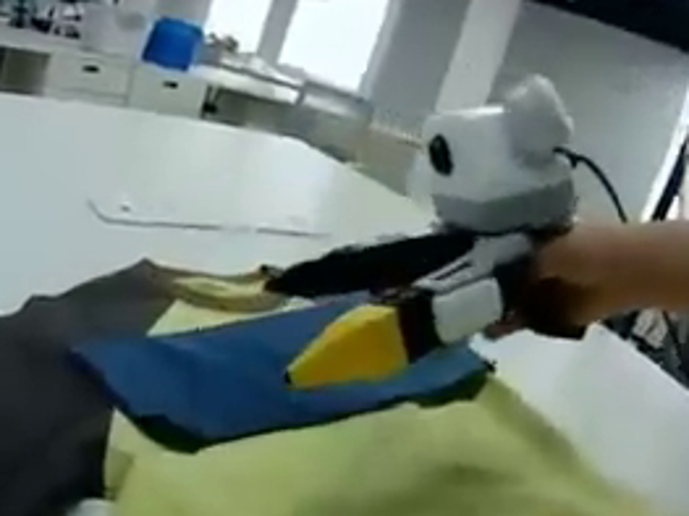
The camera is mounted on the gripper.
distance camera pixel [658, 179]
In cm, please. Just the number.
434.9
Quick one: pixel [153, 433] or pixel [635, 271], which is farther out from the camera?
pixel [635, 271]
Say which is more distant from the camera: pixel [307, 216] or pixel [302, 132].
pixel [302, 132]
